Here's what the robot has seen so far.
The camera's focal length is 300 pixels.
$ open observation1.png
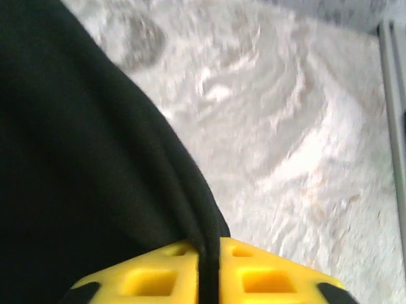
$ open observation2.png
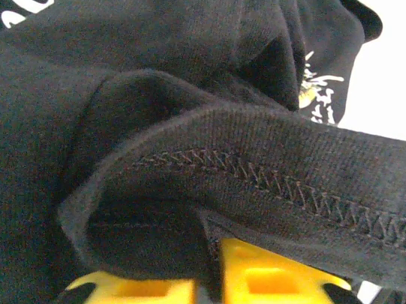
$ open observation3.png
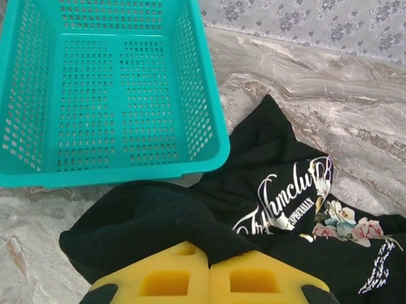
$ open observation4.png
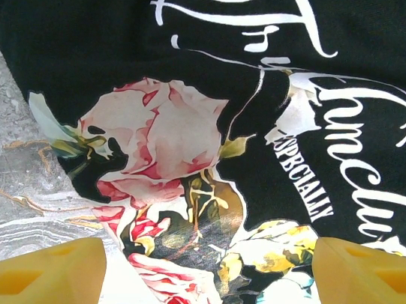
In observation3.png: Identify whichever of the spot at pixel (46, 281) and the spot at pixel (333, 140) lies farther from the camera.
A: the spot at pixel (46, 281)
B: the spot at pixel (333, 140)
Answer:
B
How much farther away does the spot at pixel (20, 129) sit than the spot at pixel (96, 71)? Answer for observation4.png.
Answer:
24 mm
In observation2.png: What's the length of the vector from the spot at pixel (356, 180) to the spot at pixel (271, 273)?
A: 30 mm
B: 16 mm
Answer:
A
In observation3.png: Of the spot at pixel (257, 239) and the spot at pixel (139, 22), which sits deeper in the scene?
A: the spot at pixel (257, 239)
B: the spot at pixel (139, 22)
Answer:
B
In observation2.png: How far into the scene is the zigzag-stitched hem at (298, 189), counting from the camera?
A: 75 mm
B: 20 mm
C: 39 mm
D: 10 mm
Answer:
A
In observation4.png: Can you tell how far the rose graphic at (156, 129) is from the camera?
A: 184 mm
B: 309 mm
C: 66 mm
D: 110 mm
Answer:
D
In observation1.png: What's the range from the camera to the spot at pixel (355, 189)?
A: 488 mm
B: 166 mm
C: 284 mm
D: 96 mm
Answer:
C
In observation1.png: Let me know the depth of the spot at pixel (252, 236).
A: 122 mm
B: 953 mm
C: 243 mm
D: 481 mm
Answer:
C
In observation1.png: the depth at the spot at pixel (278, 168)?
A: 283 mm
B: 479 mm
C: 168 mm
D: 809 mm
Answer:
A
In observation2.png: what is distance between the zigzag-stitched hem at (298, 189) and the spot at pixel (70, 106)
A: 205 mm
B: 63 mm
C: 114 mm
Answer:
B
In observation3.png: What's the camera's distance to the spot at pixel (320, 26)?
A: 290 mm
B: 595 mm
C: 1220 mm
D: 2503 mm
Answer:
B
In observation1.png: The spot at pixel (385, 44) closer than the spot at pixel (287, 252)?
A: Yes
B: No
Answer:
B
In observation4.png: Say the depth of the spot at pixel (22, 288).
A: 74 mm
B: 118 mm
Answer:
A
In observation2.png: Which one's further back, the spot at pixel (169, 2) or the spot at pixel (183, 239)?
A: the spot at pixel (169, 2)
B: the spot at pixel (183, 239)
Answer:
A
